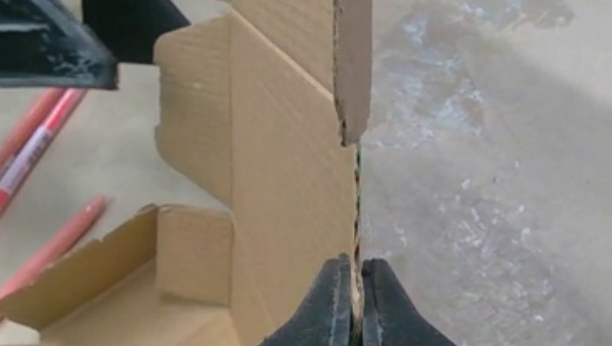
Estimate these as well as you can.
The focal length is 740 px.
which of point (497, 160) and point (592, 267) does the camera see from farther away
Point (497, 160)
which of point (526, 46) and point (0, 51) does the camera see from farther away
Point (526, 46)
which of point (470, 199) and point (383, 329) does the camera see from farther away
Point (470, 199)
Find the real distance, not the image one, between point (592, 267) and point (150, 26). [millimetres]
234 mm
